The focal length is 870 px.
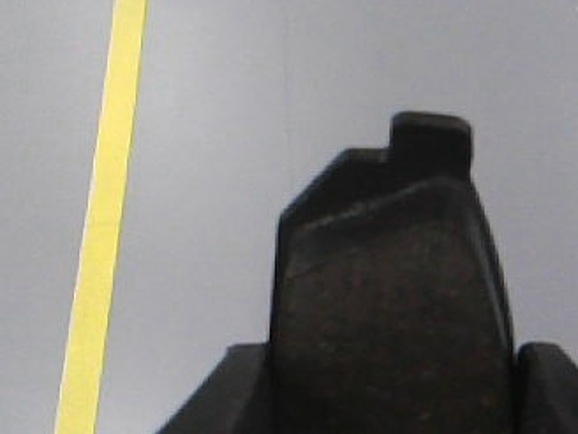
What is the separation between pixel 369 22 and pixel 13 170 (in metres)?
0.610

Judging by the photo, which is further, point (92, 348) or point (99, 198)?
point (99, 198)

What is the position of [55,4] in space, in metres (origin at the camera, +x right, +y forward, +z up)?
(-0.400, 1.564, 0.369)

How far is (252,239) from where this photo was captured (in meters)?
1.288

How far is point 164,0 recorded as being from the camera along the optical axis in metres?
1.533

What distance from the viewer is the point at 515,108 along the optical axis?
4.318ft

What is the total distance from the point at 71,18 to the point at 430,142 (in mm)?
1519

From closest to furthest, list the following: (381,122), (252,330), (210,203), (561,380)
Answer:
(561,380), (381,122), (252,330), (210,203)

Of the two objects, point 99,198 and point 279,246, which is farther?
point 99,198

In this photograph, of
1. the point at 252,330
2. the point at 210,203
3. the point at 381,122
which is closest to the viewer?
the point at 381,122

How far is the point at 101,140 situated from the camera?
1.427 meters

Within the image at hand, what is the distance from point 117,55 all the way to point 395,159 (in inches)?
56.87

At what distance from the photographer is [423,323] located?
0.112 m

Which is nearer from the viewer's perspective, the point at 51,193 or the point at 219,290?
the point at 219,290

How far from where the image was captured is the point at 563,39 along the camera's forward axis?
136.0cm

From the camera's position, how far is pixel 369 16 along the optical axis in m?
1.443

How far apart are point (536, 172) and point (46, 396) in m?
0.754

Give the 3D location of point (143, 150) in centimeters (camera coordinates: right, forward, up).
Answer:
(-22.5, 139.6, 10.4)

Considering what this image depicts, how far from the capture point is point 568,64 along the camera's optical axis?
52.60 inches

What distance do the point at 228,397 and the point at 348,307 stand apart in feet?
0.066

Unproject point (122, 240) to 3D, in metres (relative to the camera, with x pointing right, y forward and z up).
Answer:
(-0.243, 1.328, -0.034)

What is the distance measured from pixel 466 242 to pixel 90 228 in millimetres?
1277

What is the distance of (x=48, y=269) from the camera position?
4.347 ft
